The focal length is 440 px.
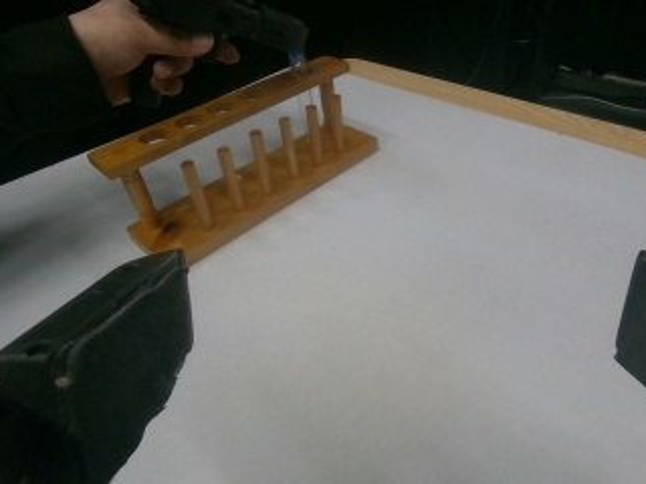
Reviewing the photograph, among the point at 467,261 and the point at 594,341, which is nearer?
the point at 594,341

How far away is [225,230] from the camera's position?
359mm

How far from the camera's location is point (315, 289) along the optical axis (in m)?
0.315

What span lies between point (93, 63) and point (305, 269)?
0.218 metres

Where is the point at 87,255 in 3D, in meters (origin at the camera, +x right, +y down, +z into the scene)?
(-0.192, 0.011, 0.375)

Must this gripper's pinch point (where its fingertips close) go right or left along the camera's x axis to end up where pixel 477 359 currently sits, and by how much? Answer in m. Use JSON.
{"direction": "right", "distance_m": 0.075}

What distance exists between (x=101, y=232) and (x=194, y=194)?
4.46 inches

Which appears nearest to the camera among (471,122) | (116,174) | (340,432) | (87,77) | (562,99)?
(340,432)

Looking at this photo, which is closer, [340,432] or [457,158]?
[340,432]

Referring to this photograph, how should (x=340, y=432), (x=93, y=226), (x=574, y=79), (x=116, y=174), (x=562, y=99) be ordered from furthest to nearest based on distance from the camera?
(x=574, y=79), (x=562, y=99), (x=93, y=226), (x=116, y=174), (x=340, y=432)

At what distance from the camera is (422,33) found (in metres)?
1.581

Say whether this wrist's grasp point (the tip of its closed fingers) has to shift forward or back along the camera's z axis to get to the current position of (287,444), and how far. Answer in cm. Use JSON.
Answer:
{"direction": "forward", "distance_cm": 12.2}

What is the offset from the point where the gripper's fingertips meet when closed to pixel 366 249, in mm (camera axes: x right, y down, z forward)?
(17, -1, 231)

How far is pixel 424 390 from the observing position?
24.6 cm

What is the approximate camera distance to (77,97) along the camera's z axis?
13.41 inches

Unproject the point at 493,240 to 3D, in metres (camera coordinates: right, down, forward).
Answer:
(0.133, -0.001, 0.332)

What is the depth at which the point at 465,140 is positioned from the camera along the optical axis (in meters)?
0.453

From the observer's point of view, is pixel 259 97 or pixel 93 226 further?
pixel 93 226

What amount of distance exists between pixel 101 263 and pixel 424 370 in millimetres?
266

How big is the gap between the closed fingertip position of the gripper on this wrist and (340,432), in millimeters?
156

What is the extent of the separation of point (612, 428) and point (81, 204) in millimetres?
457

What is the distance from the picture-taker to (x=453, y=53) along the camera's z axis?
5.104 ft

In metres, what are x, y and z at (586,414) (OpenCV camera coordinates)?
(0.141, 0.092, 0.222)

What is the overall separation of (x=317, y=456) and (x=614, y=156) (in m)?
0.385

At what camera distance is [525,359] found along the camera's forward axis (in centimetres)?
25.2

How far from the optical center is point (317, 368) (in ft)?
0.874

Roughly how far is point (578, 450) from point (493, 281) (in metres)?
0.120
